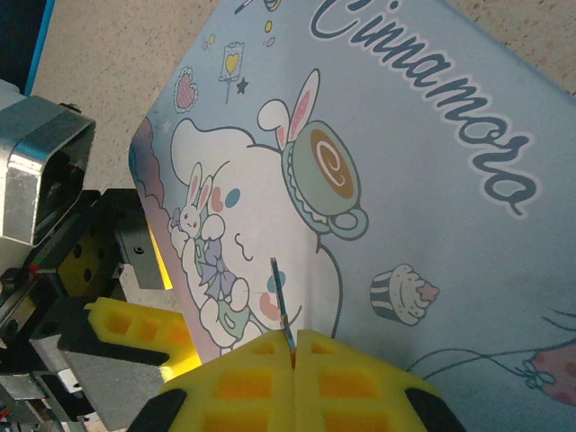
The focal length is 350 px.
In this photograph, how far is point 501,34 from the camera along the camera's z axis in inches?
5.72

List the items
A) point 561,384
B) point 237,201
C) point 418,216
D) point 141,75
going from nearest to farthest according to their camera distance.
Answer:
1. point 561,384
2. point 418,216
3. point 237,201
4. point 141,75

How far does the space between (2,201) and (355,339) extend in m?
0.125

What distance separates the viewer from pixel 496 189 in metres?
0.077

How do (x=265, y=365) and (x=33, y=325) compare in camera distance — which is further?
(x=33, y=325)

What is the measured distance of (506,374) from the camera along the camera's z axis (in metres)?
0.072

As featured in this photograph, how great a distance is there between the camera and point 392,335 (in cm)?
8.6

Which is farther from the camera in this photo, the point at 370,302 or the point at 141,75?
the point at 141,75

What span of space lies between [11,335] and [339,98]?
14.9 cm

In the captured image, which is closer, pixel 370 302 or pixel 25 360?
pixel 370 302

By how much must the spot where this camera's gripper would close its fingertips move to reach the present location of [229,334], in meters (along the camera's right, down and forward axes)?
(-0.021, 0.004, 0.025)

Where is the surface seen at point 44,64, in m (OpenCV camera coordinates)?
(-0.342, -0.217, 0.487)

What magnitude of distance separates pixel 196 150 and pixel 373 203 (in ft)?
0.263

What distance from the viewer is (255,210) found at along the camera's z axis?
0.393ft

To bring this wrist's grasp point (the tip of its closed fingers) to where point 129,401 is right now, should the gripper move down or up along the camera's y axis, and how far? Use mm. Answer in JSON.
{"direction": "down", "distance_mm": 35}

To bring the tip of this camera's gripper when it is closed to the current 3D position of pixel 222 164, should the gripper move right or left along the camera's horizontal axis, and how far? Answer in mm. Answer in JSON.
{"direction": "left", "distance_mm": 26}

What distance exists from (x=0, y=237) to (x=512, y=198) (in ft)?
0.542

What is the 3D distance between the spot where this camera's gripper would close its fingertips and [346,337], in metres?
0.014

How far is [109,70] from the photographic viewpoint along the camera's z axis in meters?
0.362

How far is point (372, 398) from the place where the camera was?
0.202 feet

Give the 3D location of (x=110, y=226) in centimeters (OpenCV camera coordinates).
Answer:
(-9.6, 0.4, 18.8)

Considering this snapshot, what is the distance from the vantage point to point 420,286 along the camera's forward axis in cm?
8.4

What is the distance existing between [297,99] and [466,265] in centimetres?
7.1

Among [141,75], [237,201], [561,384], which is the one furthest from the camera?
[141,75]

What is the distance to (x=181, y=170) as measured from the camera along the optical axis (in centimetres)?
14.6

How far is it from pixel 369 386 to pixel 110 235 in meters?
0.166

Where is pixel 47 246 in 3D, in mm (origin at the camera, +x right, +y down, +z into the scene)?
(-111, 12, 160)
